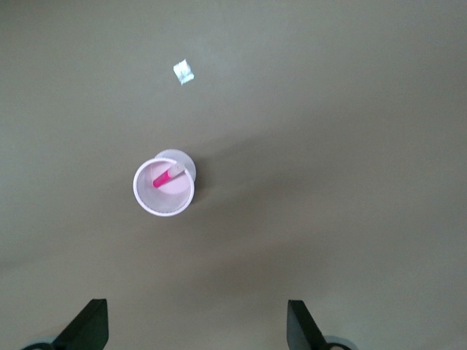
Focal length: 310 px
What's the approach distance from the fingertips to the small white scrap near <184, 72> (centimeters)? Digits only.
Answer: 33.7
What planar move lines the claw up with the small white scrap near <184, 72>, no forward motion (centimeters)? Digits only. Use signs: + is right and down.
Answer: -4.5, -22.2
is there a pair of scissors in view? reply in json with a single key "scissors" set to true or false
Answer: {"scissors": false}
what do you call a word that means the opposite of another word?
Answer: it's called an antonym.
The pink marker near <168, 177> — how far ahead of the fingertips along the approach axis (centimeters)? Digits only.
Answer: 35.7
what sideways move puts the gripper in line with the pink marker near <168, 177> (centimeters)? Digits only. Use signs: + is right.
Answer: -7.5
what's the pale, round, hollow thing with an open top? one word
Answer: cup
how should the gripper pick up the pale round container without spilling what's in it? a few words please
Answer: grip gently and keep it upright
